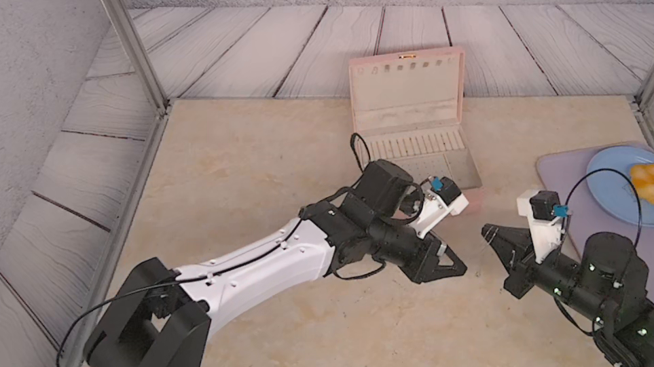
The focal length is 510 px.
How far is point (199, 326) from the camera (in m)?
0.433
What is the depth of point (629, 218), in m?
0.981
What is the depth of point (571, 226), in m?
0.635
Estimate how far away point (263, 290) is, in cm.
52.5
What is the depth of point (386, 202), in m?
0.668
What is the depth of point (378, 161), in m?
0.689
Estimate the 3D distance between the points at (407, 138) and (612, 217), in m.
0.430
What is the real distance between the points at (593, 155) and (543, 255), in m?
0.483
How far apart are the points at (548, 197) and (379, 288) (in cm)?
40.1
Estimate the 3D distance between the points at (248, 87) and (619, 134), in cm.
87.8
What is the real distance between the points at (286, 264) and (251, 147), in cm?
63.9
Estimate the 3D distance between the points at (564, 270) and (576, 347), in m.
0.276
